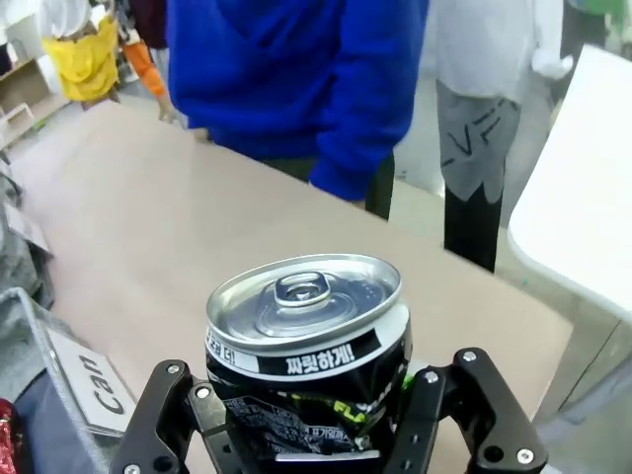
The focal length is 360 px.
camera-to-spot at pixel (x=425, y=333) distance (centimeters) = 27.4
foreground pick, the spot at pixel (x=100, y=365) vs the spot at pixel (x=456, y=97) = spot at pixel (x=100, y=365)
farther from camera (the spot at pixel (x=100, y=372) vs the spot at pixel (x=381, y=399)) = spot at pixel (x=100, y=372)
